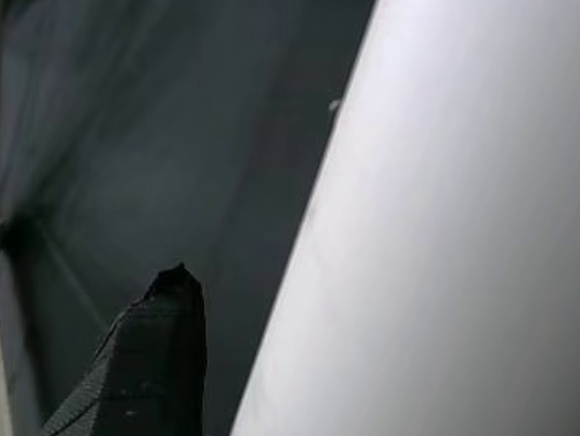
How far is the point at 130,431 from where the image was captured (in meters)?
0.07

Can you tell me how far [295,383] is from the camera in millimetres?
61

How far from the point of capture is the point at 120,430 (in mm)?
65

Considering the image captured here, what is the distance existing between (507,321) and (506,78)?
0.066 feet

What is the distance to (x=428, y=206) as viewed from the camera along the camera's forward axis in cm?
5.7

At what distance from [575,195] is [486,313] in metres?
0.01

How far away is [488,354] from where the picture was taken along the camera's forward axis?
57mm

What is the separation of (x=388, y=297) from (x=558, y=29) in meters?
0.03

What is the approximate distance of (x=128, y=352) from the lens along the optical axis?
0.07 metres

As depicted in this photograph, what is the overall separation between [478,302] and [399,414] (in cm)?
1.2

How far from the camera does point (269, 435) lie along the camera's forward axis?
0.06 m

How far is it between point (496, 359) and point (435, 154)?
0.02m

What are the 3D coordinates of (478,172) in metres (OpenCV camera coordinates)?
(0.015, -0.004, 0.055)

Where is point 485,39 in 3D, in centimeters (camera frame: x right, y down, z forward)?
(1.6, -1.4, 5.4)

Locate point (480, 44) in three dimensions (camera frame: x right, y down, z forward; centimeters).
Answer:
(1.5, -1.4, 5.4)

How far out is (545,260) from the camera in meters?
0.05

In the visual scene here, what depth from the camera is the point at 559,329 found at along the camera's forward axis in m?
0.06
